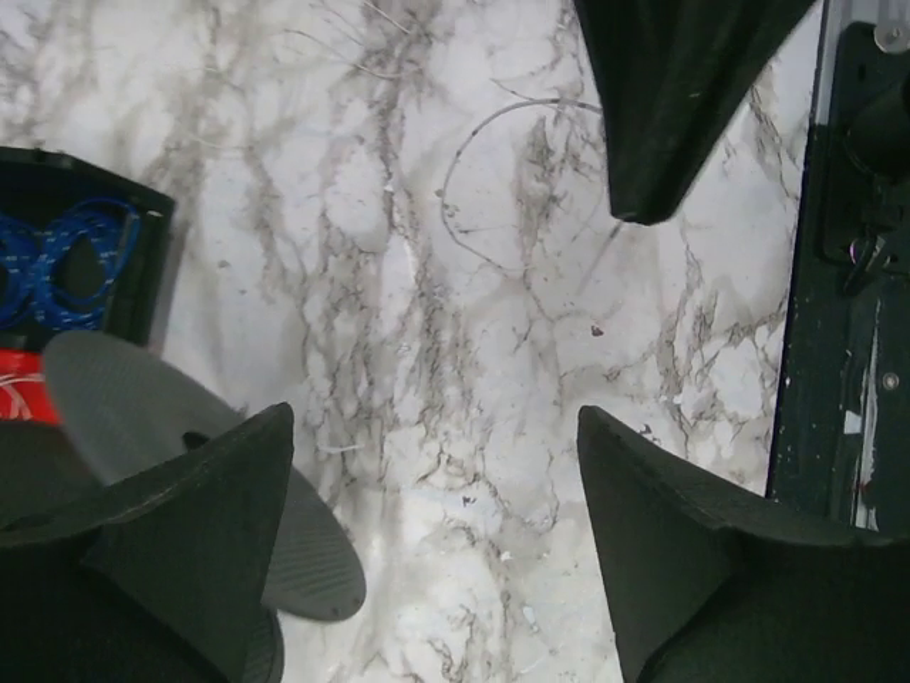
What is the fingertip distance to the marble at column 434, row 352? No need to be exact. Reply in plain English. That's about 25 centimetres.
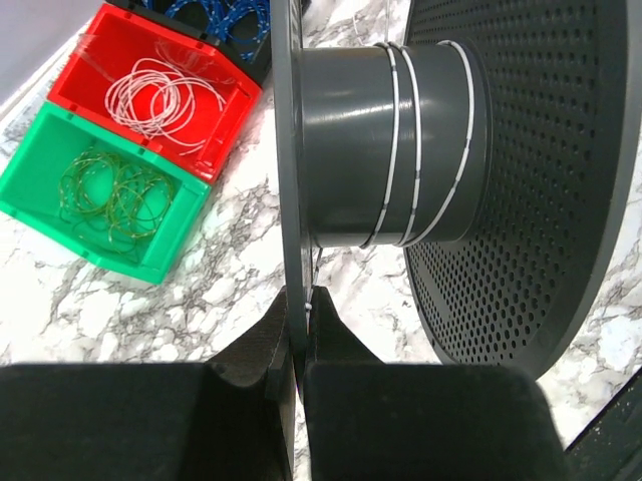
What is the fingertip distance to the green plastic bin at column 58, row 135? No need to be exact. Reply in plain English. That's about 41 centimetres.
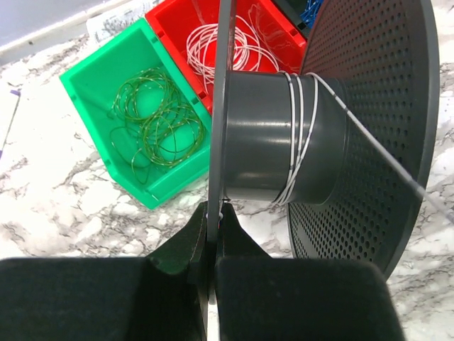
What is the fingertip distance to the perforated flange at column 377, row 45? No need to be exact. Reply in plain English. That's about 10 centimetres.
